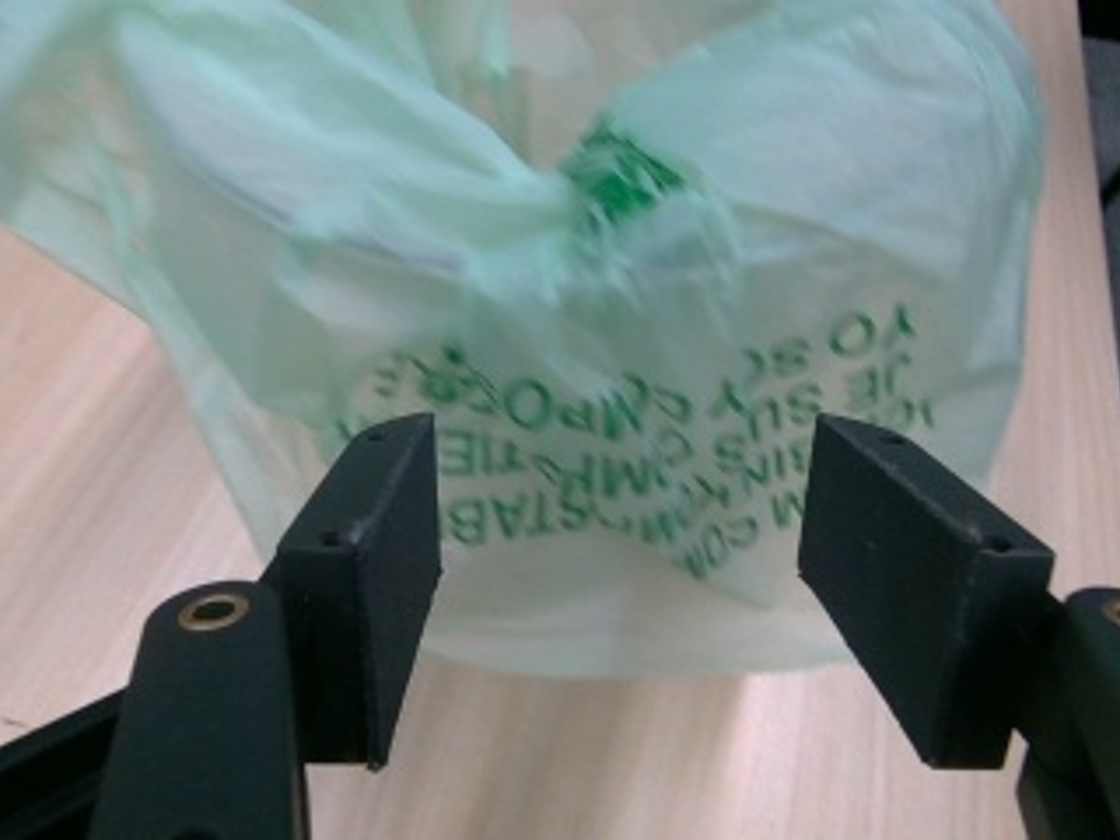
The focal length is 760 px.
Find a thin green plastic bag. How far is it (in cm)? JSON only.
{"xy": [624, 229], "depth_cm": 12.3}
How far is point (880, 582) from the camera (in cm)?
8.7
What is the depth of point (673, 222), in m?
0.120
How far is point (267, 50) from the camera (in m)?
0.121
